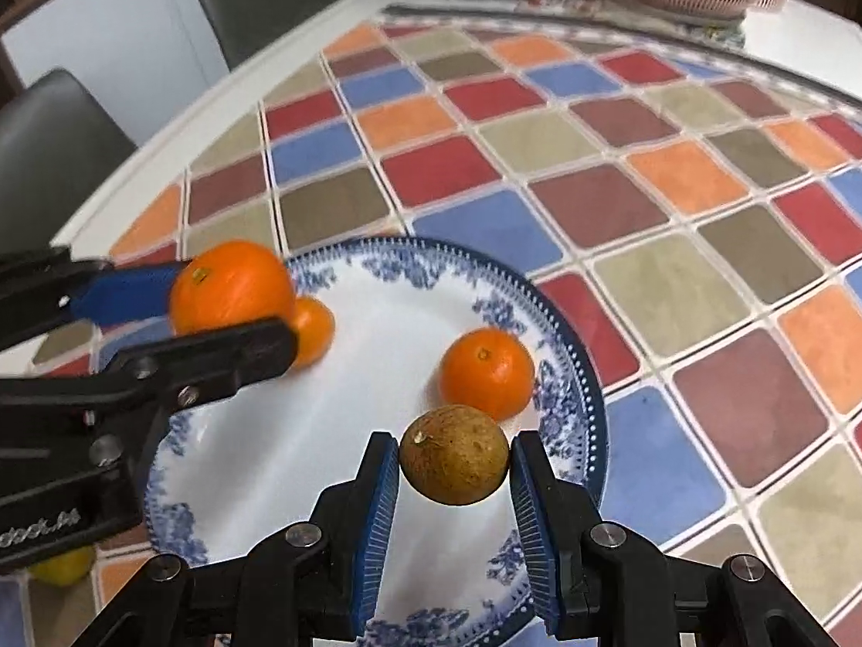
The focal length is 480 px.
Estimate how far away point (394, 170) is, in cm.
31.5
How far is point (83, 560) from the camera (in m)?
0.163
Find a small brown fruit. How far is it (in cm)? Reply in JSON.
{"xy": [453, 453], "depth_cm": 10.7}
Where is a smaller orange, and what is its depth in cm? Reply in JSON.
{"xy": [311, 320], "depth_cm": 21.5}
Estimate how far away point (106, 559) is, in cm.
17.4
